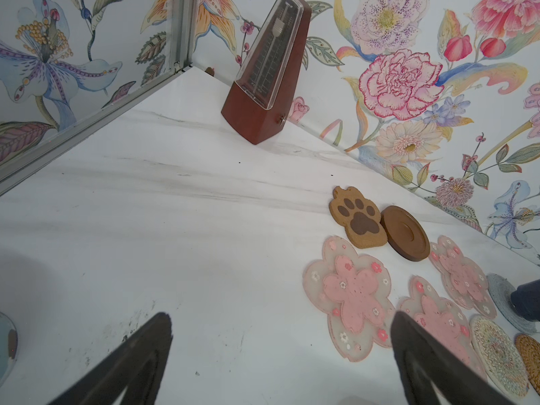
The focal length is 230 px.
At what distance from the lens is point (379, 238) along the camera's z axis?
0.40 metres

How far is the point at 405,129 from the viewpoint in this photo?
49.9 centimetres

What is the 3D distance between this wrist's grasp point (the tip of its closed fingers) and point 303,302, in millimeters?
206

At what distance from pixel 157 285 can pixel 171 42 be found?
47.1cm

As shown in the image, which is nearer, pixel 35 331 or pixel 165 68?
pixel 35 331

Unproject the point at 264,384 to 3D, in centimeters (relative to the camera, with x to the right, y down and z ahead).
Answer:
(-0.4, 16.6, 22.6)

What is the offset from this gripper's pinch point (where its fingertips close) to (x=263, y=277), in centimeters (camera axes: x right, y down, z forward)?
(-1.2, 3.8, 19.0)

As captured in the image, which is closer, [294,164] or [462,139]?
[294,164]

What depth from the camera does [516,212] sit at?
556 mm

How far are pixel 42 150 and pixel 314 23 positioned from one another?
0.48m

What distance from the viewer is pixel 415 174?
0.56m

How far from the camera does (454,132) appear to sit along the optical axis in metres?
0.48

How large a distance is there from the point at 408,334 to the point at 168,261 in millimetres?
238

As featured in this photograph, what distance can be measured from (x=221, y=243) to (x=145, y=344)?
0.690 ft

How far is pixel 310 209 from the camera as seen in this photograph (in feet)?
1.25

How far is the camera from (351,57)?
441mm

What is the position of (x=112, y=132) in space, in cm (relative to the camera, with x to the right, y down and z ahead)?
(-21.5, -9.1, 32.1)

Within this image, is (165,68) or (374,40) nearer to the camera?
(374,40)

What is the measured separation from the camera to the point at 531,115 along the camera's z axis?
418 mm

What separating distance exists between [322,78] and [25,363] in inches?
21.77

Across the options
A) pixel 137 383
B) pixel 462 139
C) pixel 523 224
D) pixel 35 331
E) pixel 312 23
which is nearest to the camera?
pixel 137 383

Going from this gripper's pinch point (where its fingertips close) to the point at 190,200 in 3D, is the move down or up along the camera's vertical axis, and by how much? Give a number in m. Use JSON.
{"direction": "up", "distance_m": 0.051}

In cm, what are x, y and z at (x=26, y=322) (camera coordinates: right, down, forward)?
(-19.4, 8.9, 19.4)

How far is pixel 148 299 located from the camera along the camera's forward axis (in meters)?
0.23

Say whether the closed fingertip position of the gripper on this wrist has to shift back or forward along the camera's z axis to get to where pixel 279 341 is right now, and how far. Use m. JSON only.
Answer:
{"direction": "forward", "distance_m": 0.157}

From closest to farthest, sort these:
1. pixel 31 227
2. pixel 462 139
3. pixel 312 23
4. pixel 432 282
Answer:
pixel 31 227, pixel 432 282, pixel 312 23, pixel 462 139

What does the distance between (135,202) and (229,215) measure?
0.11 meters
